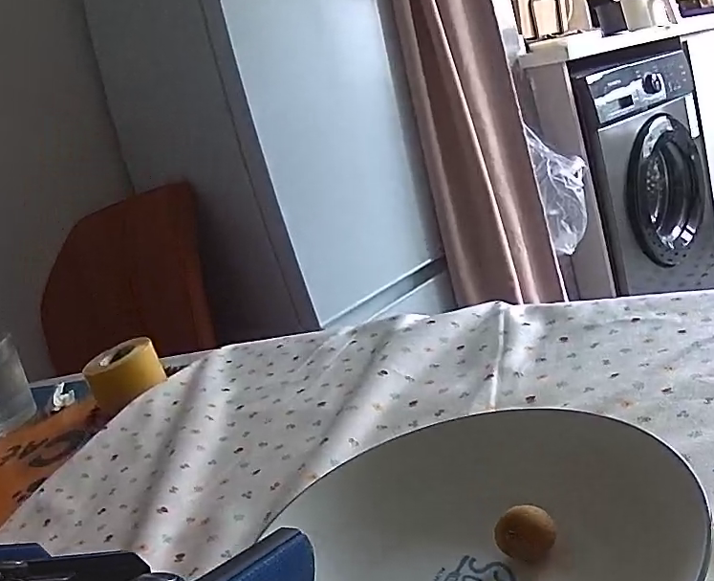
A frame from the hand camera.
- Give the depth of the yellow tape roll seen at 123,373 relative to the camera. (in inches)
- roughly 27 inches
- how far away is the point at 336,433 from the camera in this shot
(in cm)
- roughly 47 centimetres
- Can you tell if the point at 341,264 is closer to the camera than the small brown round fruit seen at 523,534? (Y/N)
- N
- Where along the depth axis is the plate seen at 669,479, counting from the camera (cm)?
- roughly 27 centimetres
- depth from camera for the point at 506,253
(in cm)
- roughly 137 centimetres
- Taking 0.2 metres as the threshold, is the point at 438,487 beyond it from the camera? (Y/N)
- Y
